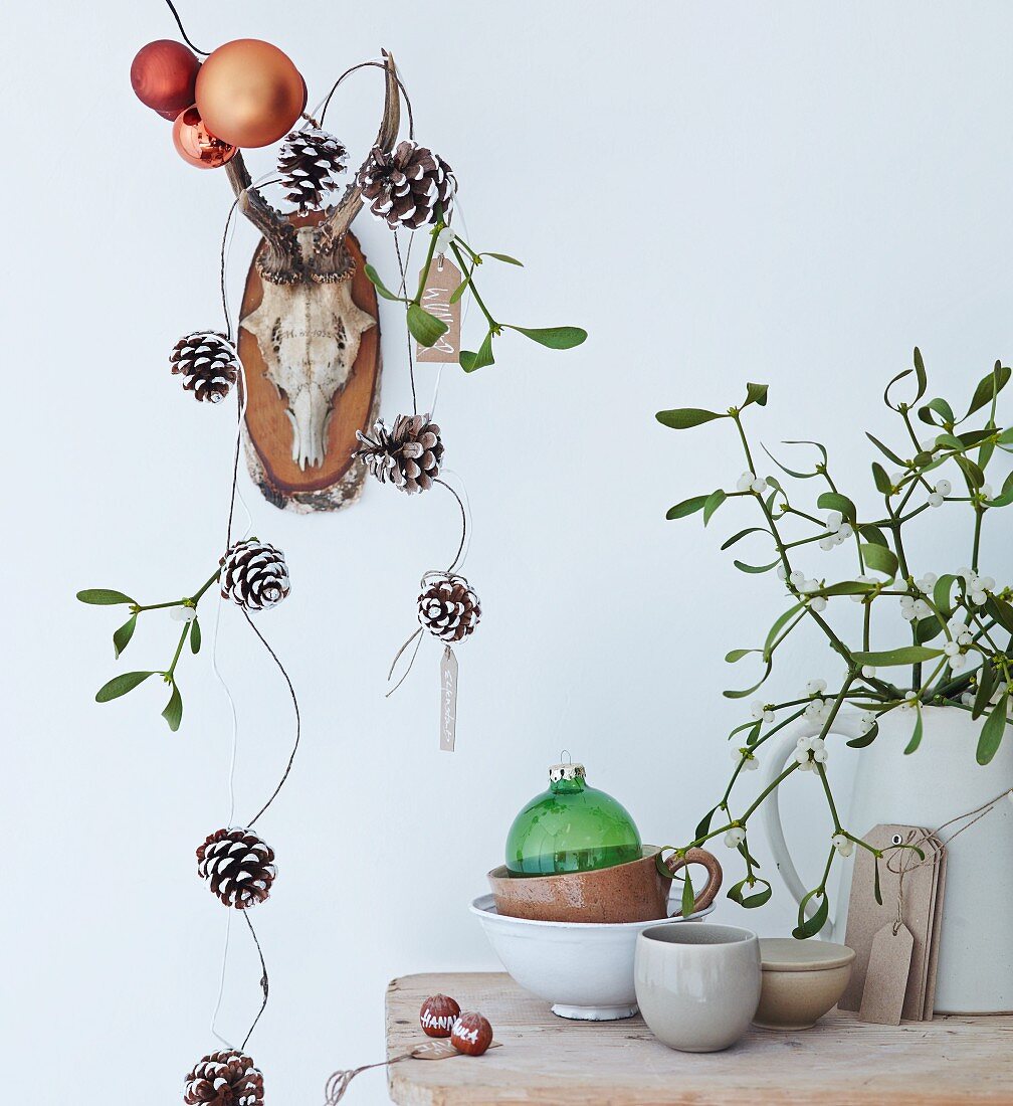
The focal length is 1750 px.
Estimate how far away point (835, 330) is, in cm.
142.6
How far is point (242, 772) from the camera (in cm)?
137.8
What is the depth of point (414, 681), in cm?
139.1
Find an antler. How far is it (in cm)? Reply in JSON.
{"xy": [354, 191], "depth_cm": 131.3}
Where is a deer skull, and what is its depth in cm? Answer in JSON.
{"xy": [309, 350], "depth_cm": 136.4}
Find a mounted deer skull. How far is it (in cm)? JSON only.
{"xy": [310, 338], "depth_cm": 136.4}
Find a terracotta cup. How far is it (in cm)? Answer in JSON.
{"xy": [602, 892], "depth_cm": 119.3}
